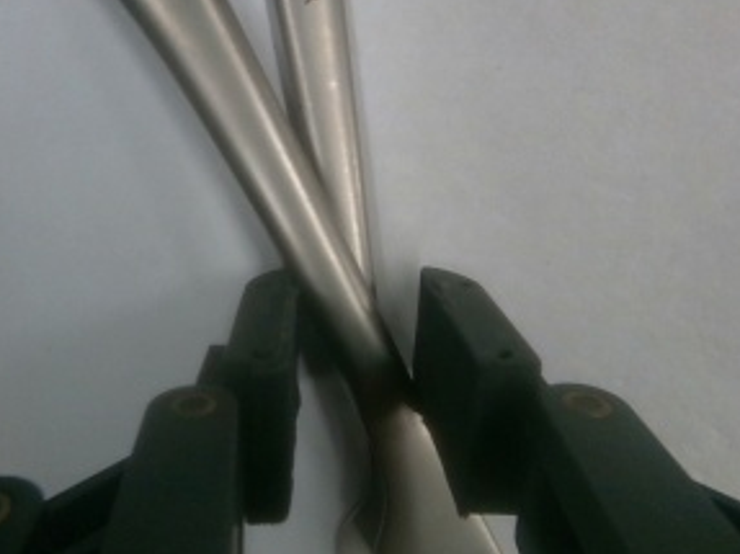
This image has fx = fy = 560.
Give me the range from the camera to pixel (210, 380).
a. 7 cm
b. 4 cm
a
Give me the depth of pixel (45, 184).
a. 19 cm
b. 10 cm
b
Which is nearer in depth, pixel (70, 269) or pixel (264, 336)?
a. pixel (70, 269)
b. pixel (264, 336)
b
i need the depth for pixel (344, 429)
a. 23 cm
b. 11 cm
b
Based on this photo, what's the distance between pixel (344, 429) and pixel (70, 269)?
a. 2 cm
b. 6 cm
c. 4 cm
d. 3 cm
b
Has pixel (707, 119) got more than 9 cm of space between it and the camera?
a. Yes
b. No
a
Pixel (388, 32) — depth?
a. 11 cm
b. 5 cm
a
